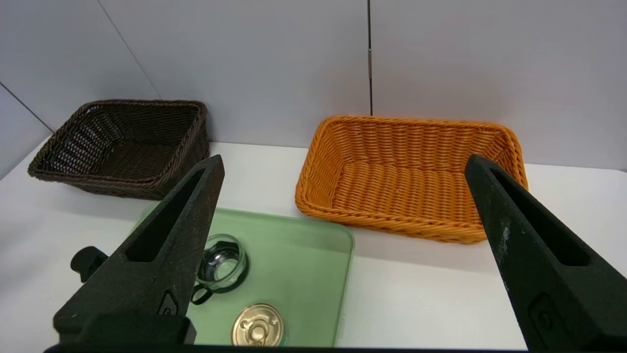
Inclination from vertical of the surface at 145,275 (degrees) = 68
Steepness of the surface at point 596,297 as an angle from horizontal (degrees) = 18
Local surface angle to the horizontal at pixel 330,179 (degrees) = 68
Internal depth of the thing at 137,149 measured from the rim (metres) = 0.100
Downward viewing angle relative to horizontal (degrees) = 49
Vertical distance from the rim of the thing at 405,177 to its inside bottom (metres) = 0.079
